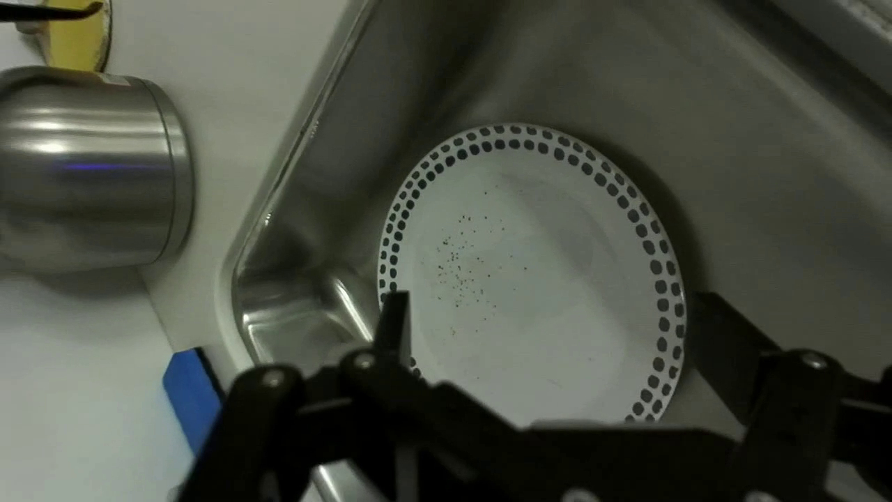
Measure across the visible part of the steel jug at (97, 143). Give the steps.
Physical span ≈ 15.7 cm
Endpoints: (97, 73), (97, 268)
Apparent span = 268 - 73 = 195 px
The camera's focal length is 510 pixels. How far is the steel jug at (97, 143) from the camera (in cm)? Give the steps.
Distance = focal length × physical span / apparent span = 510 × 15.7 / 195 = 41.1 cm
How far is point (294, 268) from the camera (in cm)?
47.5
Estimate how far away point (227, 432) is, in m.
0.09
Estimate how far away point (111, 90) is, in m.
0.41
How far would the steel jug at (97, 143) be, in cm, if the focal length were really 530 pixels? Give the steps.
Distance = focal length × physical span / apparent span = 530 × 15.7 / 195 = 42.7 cm
